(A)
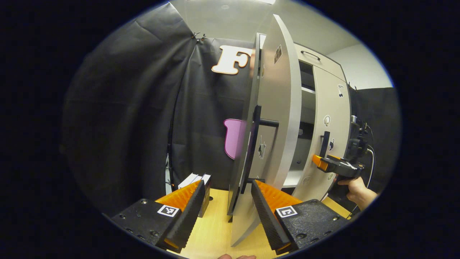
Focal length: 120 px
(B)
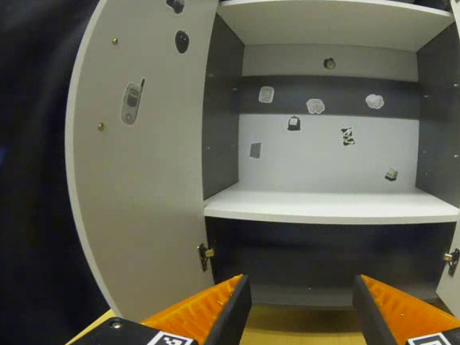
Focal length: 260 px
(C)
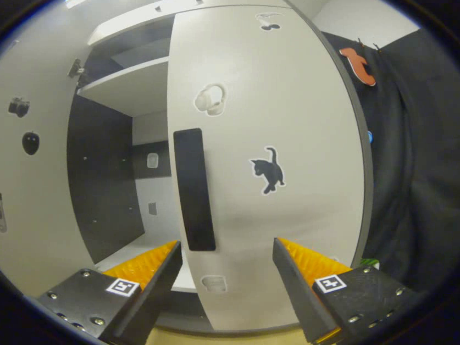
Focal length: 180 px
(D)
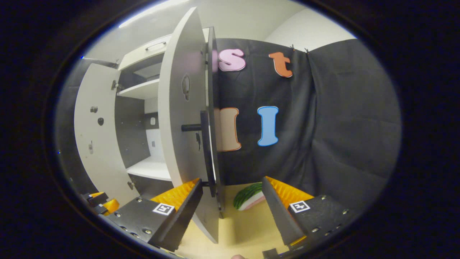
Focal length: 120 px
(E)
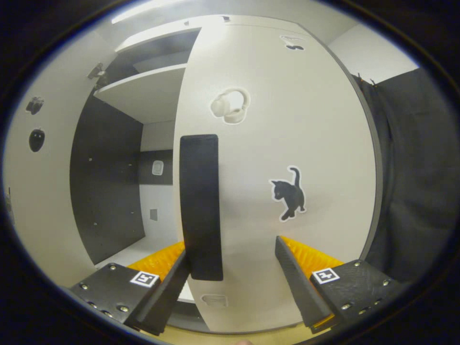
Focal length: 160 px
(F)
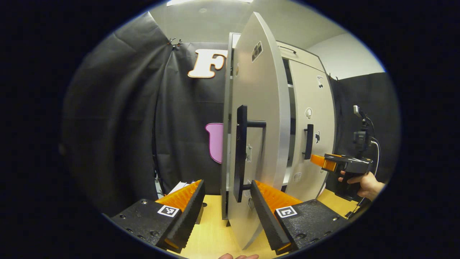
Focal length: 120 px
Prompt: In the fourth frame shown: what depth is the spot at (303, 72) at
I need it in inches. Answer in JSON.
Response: {"value_in": 25.3}

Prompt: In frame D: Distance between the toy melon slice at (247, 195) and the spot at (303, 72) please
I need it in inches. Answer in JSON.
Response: {"value_in": 40.8}

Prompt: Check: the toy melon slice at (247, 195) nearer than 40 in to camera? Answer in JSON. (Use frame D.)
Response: {"value": true}

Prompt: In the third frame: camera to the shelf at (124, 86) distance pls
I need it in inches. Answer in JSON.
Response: {"value_in": 11.8}

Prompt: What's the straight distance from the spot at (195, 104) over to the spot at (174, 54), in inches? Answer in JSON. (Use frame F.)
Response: {"value_in": 21.2}

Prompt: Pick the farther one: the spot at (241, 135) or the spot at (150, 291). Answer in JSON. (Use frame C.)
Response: {"value": "spot at (241, 135)"}

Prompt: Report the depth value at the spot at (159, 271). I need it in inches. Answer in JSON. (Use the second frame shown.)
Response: {"value_in": 12.4}

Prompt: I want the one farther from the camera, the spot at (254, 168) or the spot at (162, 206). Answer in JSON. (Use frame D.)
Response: {"value": "spot at (254, 168)"}

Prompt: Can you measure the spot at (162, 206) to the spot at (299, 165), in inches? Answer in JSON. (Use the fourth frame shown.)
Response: {"value_in": 37.0}

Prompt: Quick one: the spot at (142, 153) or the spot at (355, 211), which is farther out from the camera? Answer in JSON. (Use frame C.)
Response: {"value": "spot at (142, 153)"}

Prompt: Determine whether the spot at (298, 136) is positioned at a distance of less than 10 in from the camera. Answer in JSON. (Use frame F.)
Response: {"value": false}

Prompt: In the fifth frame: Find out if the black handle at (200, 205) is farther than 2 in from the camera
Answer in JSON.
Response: {"value": true}

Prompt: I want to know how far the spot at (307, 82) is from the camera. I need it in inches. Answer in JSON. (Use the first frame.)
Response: {"value_in": 21.3}

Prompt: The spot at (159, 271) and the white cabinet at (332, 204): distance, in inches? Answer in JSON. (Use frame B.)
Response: {"value_in": 12.6}

